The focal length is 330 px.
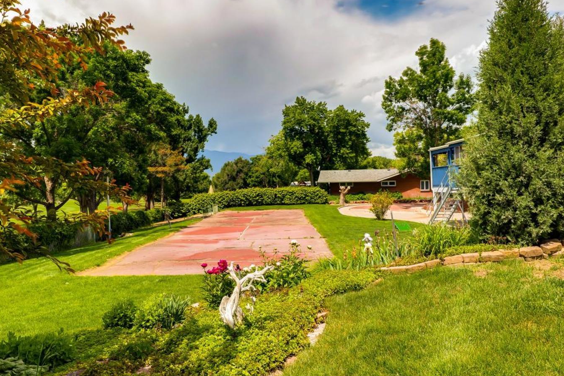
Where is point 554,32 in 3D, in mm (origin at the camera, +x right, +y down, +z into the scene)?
(6145, -3565, 7943)

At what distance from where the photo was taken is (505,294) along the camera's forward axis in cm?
547

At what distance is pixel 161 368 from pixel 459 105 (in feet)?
118

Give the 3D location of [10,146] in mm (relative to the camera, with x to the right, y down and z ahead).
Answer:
(-2291, -353, 2531)

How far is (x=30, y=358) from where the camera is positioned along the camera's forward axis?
14.7ft

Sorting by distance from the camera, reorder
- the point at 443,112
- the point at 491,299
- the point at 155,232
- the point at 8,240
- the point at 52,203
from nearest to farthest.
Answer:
the point at 8,240, the point at 491,299, the point at 52,203, the point at 155,232, the point at 443,112

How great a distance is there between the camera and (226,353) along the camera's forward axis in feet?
14.8

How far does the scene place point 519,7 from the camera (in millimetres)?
8096

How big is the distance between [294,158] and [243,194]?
46.1ft

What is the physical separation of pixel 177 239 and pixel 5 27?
53.1 feet

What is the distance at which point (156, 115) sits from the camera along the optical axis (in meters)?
25.4

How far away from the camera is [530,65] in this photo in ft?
25.9

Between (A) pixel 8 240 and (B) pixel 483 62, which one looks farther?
(B) pixel 483 62

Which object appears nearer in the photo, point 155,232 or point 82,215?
point 82,215

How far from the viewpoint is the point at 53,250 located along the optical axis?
15.3 m

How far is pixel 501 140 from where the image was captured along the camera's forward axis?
8.07 meters

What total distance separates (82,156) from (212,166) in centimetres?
3271

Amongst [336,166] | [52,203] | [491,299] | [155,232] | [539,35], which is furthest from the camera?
[336,166]

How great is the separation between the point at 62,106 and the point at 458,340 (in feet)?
17.3

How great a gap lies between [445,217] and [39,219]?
19.3 meters

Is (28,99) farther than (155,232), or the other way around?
(155,232)

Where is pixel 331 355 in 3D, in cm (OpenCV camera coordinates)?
(61, 221, 442)

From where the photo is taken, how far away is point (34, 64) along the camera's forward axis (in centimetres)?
246
